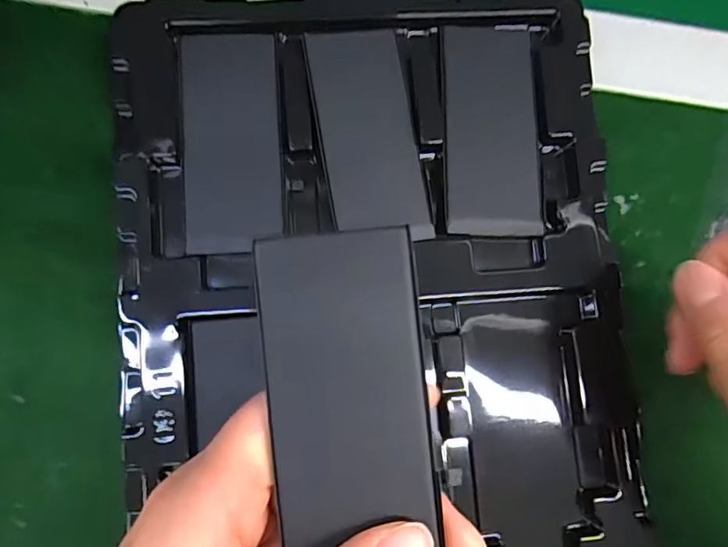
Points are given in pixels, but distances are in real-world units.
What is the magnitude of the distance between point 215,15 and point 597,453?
0.258 metres

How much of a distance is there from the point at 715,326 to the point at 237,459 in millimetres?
158

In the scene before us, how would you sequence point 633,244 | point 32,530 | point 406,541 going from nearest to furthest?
point 406,541
point 32,530
point 633,244

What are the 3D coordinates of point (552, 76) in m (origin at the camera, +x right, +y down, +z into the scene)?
(0.087, -0.091, 0.260)

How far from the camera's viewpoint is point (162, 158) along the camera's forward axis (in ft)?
0.803

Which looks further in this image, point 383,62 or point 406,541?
point 383,62

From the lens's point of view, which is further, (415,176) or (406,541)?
(415,176)

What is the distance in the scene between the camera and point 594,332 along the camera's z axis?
24.8cm

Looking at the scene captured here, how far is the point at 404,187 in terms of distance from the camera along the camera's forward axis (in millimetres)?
253

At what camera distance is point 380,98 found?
0.255 meters

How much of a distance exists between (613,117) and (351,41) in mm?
132

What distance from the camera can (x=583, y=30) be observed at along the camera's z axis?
264 mm

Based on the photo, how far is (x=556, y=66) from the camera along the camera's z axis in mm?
260

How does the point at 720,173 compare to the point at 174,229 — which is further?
the point at 720,173

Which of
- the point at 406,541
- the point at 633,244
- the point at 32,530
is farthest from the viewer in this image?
the point at 633,244

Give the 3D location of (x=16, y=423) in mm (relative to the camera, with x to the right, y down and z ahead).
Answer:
(-146, 63, 236)

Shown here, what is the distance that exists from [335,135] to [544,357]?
13.6 centimetres

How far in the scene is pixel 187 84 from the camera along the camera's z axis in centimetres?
25.0

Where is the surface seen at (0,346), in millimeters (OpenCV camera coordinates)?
(-153, 31, 237)

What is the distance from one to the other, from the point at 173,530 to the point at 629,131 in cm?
25.7

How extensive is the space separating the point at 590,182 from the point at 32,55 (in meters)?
0.261

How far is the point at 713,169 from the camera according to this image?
0.273 meters

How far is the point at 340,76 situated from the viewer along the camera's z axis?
0.254 meters
